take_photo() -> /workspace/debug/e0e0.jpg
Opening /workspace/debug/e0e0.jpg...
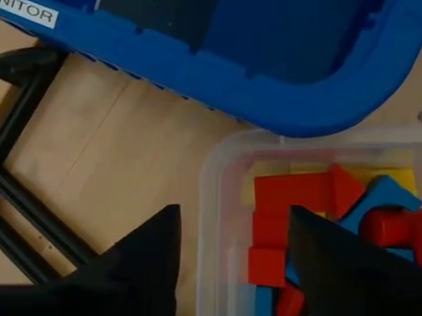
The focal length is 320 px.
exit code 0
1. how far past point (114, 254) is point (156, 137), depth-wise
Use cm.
30.2 cm
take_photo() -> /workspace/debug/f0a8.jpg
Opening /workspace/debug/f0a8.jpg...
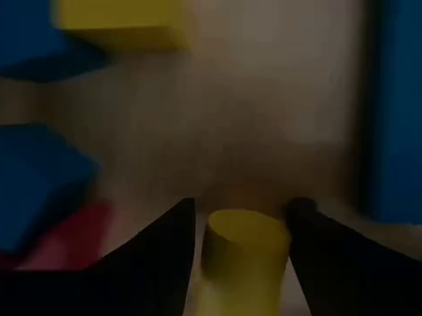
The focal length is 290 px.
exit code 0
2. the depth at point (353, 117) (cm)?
9.6 cm
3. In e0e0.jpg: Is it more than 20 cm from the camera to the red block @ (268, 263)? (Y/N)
Y
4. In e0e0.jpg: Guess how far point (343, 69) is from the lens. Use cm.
14.0 cm
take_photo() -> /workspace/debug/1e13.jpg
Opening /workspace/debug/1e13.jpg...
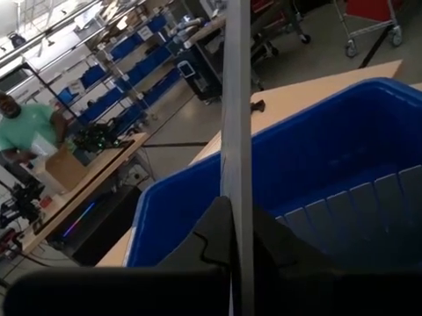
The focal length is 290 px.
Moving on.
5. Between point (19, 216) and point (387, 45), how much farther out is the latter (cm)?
42.6 cm
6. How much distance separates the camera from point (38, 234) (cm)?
193.0 cm
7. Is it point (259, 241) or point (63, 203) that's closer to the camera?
point (259, 241)
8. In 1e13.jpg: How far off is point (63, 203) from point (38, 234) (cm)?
28.7 cm
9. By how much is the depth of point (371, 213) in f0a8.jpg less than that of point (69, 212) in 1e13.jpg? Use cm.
199.7 cm
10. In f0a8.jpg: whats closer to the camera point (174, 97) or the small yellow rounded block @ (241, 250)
the small yellow rounded block @ (241, 250)
